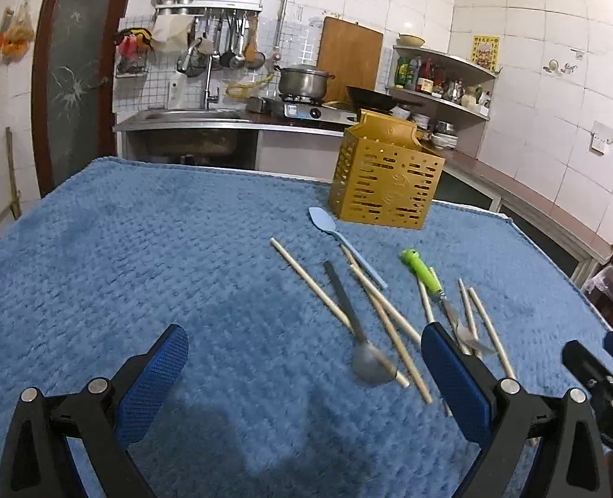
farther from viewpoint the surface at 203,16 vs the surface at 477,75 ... The surface at 477,75.
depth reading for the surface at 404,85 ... 165 cm.
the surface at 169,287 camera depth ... 24 cm.
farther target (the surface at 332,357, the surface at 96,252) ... The surface at 96,252.
